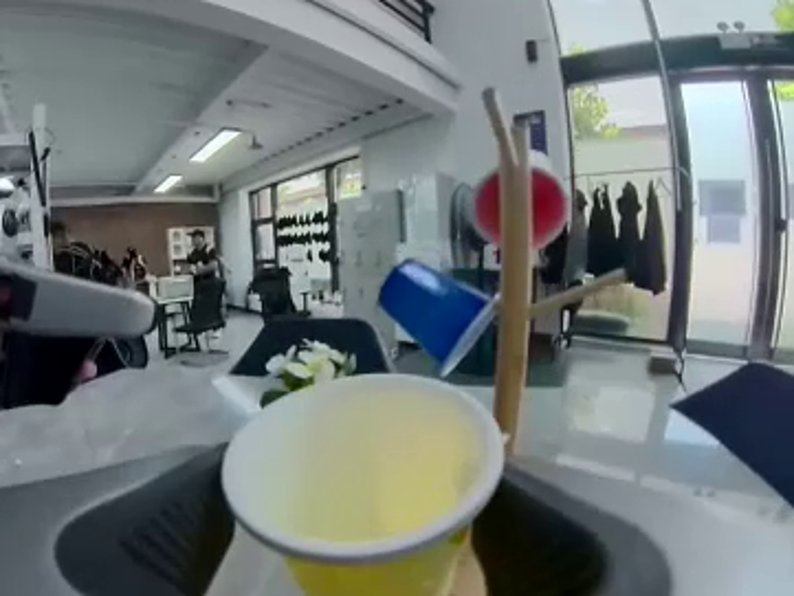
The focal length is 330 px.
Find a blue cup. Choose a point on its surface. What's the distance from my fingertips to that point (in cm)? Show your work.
Where the fingertips would meet: at (337, 444), depth ≈ 10.7 cm
Blue cup: at (447, 315), depth ≈ 22.1 cm
Ahead = object depth − fingertip depth = 22.1 − 10.7 = 11.4 cm
Right of the fingertips ≈ 6.8 cm
Down from the fingertips ≈ -3.4 cm
Distance = √(ahead² + right² + down²) = √(11.4² + 6.8² + (-3.4)²) = 13.7 cm
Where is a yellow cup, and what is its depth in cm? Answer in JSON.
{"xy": [364, 480], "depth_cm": 7.3}
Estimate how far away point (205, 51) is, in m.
2.161
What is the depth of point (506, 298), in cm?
21.3
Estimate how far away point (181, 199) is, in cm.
526.7
